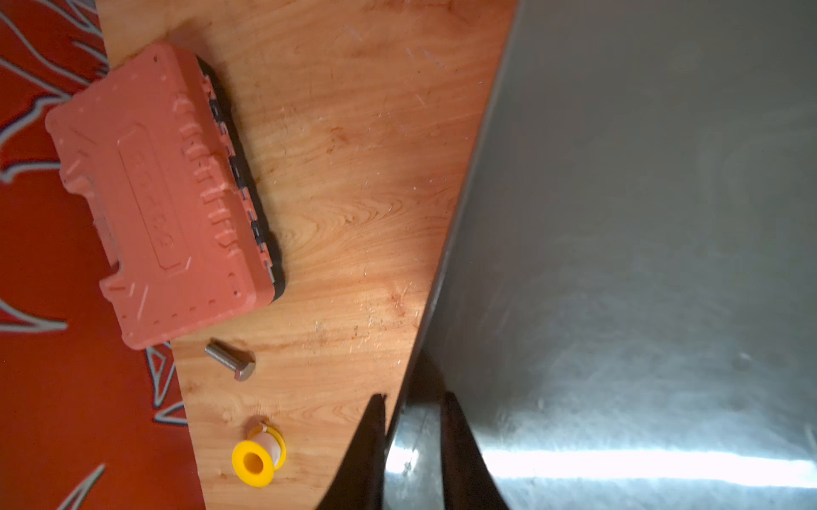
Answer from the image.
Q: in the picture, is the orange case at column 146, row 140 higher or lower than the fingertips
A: higher
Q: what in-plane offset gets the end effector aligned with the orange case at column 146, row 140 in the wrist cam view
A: 26.5 cm to the left, 4.9 cm up
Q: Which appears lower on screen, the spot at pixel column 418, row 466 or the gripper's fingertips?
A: the spot at pixel column 418, row 466
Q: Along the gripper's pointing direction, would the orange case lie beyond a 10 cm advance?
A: yes
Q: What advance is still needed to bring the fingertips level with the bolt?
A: 18.5 cm
